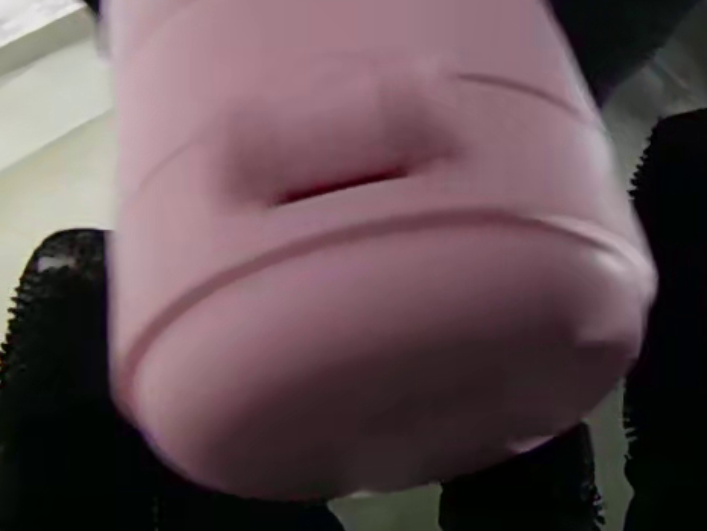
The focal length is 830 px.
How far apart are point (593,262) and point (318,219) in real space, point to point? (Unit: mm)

26 millimeters

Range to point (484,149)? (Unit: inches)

3.2 inches

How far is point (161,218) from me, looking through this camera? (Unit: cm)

8.8 centimeters

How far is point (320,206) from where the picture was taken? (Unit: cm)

8.1 centimeters

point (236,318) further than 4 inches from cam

no

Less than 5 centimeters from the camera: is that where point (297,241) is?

no

